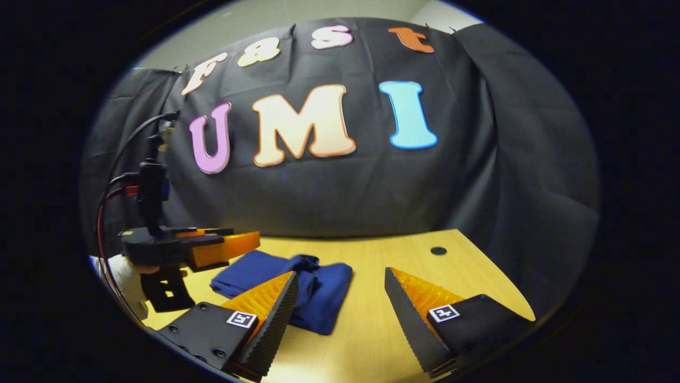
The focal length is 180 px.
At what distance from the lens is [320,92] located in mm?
530

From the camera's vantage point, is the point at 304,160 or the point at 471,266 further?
the point at 304,160

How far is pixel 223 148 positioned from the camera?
55.5 centimetres

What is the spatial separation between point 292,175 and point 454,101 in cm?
67.0

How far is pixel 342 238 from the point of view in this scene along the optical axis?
0.631 m

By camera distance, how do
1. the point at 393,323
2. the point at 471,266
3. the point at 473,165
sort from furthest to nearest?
the point at 473,165 > the point at 471,266 > the point at 393,323

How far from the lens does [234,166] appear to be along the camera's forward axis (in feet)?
1.945

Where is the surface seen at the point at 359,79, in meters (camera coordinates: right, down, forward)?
(0.069, -0.465, 0.514)

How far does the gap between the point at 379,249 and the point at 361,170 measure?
29.2 centimetres

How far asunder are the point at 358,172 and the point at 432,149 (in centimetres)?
26.4

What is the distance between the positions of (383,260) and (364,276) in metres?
0.090

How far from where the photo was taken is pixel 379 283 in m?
0.364

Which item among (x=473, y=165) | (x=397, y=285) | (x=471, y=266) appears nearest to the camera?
(x=397, y=285)

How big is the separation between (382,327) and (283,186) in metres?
0.557

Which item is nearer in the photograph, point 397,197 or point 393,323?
point 393,323

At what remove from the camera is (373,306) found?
28.9 cm

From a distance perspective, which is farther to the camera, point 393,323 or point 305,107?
point 305,107

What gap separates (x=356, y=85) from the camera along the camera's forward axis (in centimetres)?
51.7

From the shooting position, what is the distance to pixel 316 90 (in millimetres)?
531

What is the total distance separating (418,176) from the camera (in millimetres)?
530

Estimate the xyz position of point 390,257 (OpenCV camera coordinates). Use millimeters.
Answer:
(147, 220, 467)

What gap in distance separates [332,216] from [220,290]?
0.458 meters

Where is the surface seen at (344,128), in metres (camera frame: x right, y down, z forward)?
(0.015, -0.233, 0.538)
